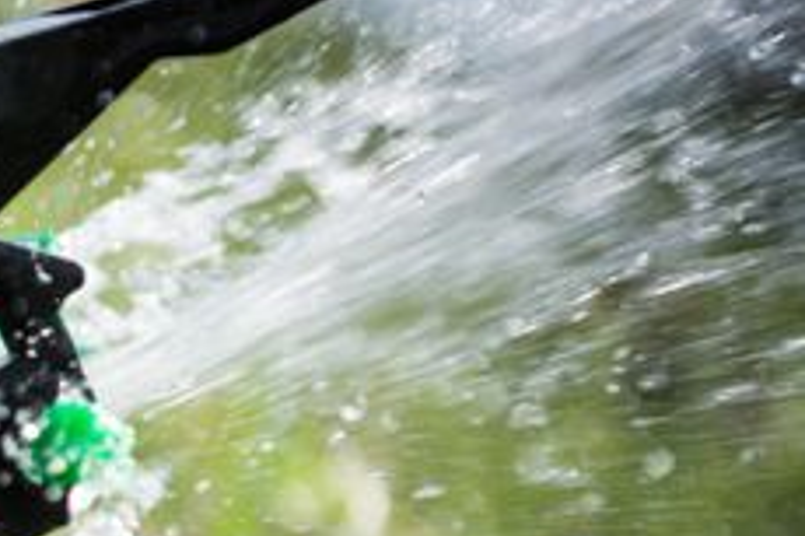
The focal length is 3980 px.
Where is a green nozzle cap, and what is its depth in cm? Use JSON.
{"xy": [75, 443], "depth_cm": 39.6}
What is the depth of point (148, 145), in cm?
49.6
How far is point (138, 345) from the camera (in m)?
0.481
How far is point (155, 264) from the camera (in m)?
0.492
